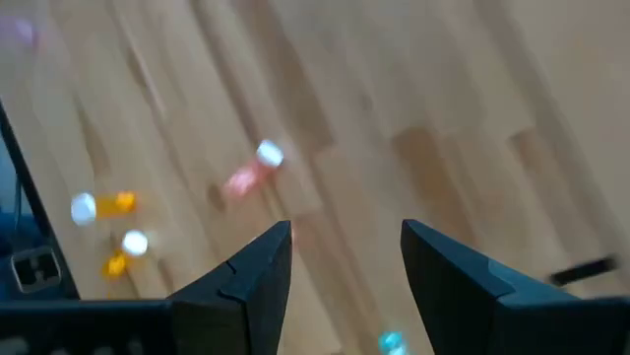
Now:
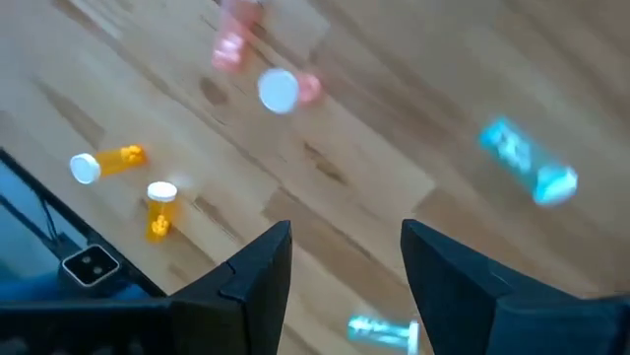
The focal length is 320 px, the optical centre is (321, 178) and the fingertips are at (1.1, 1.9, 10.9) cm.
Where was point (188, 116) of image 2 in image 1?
[186, 202]
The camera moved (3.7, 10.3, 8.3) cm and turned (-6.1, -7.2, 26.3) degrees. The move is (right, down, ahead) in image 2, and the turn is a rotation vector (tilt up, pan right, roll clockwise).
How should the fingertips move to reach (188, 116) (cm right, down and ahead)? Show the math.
Same point in image 1: (186, 202)
Lens distortion: small
Corrected for the turn = (186, 202) rotated by (6.1, 7.2, -26.3) degrees = (247, 214)
Disparity in y = 214 - 116 = 98 px
Pixels from centre = 214 - 178 = 36 px
Depth = (focal length * move down - pixels from centre * move ahead) / disparity = (320 * 10.3 - 36 * 8.3) / 98 = (3296 - 298.8) / 98 = 2997.2 / 98 = 30.6 cm
Right of the camera = (x - centre x) * depth / focal length = (188 - 321) * 30.6 / 320 = -12.7 cm
Down from the camera = (y - centre y) * depth / focal length = (116 - 178) * 30.6 / 320 = -5.9 cm
From the fingertips = (right, down, depth) - fingertips = (-12.7, -5.9, 30.6) - (1.1, 1.9, 10.9) = (-13.8, -7.8, 19.7) cm
Is that point where the fingertips would close? no
